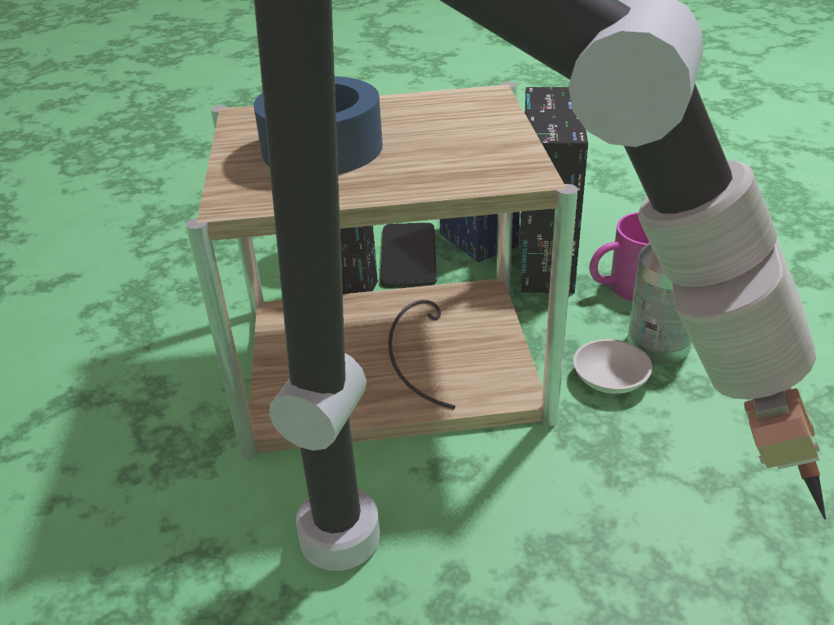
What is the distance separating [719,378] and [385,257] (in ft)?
2.270

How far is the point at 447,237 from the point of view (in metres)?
1.122

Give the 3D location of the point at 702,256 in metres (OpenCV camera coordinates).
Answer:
(0.141, -0.028, 0.406)

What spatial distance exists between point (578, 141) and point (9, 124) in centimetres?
112.2

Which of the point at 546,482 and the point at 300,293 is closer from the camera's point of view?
the point at 300,293

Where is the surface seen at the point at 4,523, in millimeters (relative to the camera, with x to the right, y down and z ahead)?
(-381, 195, 757)

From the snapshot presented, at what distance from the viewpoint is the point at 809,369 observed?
415 mm

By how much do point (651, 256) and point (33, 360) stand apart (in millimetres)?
702

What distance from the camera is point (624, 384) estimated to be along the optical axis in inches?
34.23

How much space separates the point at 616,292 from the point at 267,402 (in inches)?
17.51

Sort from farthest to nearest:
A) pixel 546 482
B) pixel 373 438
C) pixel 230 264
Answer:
pixel 230 264
pixel 373 438
pixel 546 482

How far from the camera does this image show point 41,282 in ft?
3.543

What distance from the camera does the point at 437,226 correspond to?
1.154 m

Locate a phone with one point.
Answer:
(408, 255)

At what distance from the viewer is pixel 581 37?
372 millimetres

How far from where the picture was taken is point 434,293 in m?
0.995

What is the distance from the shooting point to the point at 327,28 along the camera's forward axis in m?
0.444

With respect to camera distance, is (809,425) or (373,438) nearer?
(809,425)
